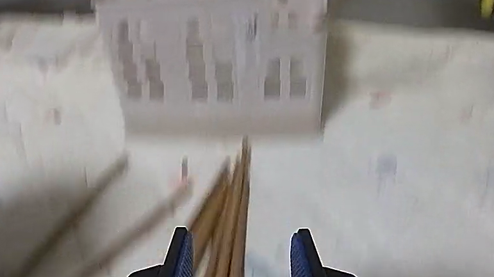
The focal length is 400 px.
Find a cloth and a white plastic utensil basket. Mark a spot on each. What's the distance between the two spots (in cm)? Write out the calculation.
Cloth: at (415, 192), depth ≈ 29.2 cm
White plastic utensil basket: at (208, 54), depth ≈ 31.3 cm
Difference in the image plane ≈ 20.0 cm
Depth difference = 31.3 - 29.2 = 2.1 cm
Straight-line distance = sqrt(difference in the image plane^2 + depth difference^2) = sqrt(20.0^2 + 2.1^2) = 20.1 cm
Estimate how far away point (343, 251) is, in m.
0.255
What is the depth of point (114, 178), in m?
0.332
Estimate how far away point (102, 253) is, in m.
0.266
